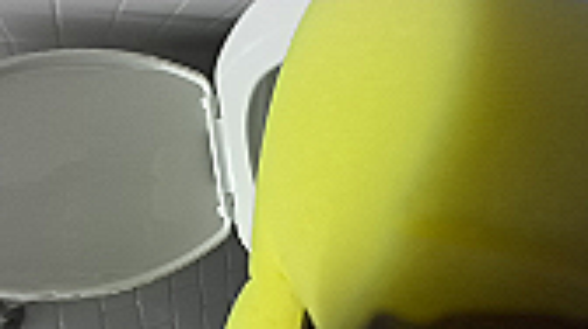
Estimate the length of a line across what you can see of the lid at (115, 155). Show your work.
Physical size ≈ 36.6 cm
Endpoints: (115, 50), (115, 292)
Apparent size = 292 - 50 = 242 px
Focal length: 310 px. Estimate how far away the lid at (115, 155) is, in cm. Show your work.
Depth = focal length × physical size / apparent size = 310 × 36.6 / 242 = 46.9 cm
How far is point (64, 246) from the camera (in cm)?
43.9
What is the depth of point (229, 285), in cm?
87.6
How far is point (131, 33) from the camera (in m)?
0.600
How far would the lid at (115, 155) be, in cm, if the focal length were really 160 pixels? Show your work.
Depth = focal length × physical size / apparent size = 160 × 36.6 / 242 = 24.2 cm
